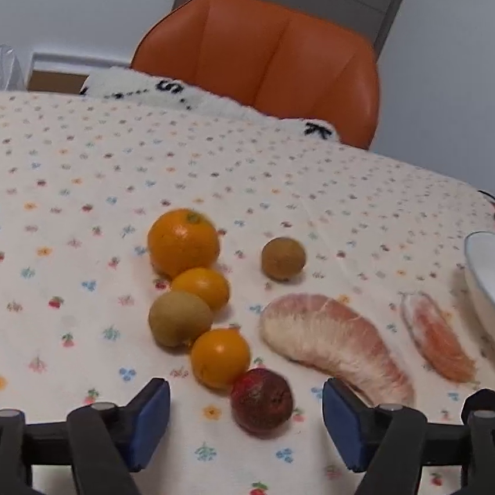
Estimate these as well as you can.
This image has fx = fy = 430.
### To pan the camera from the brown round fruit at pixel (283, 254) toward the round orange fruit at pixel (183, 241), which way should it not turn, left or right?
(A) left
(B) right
B

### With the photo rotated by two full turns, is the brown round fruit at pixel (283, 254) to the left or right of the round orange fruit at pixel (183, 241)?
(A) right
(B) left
A

